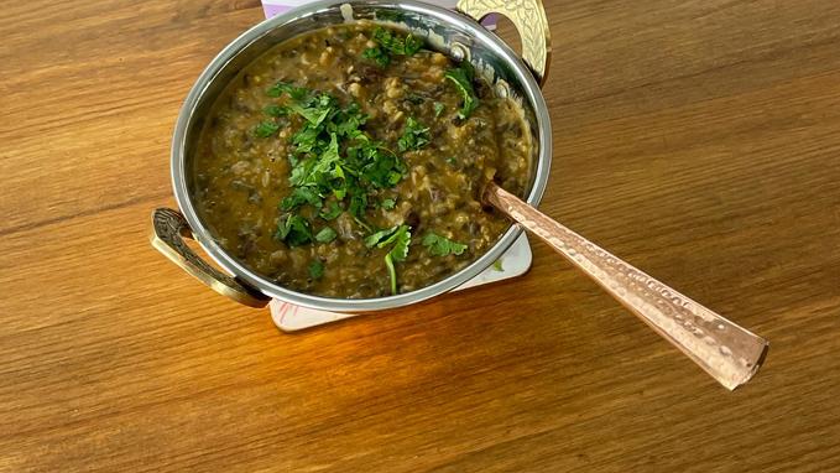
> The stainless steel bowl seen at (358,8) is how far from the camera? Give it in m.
0.664 m.
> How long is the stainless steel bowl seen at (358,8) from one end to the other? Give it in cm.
16.7 cm.
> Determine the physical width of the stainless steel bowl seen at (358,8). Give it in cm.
11.7 cm.
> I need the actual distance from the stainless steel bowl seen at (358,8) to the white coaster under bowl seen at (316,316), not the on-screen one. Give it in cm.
11.8 cm.
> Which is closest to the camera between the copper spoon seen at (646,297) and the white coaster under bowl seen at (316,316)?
The copper spoon.
